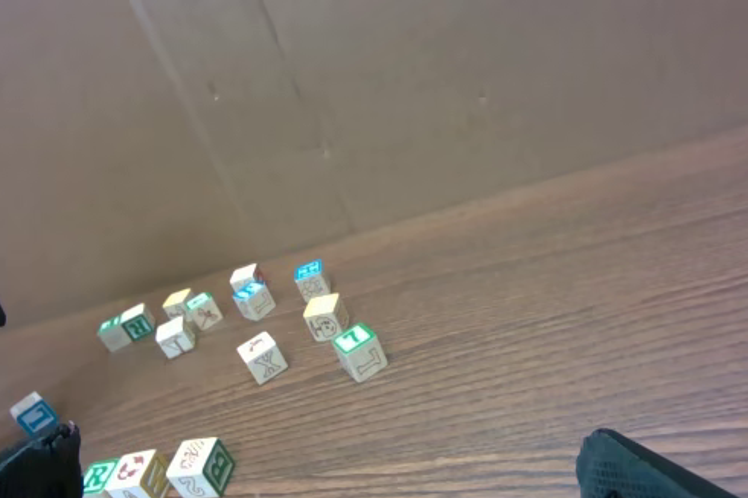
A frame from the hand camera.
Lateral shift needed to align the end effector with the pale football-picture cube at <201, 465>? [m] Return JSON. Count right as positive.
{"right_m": -0.098}
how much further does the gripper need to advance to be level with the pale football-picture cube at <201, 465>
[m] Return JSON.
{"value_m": 0.177}
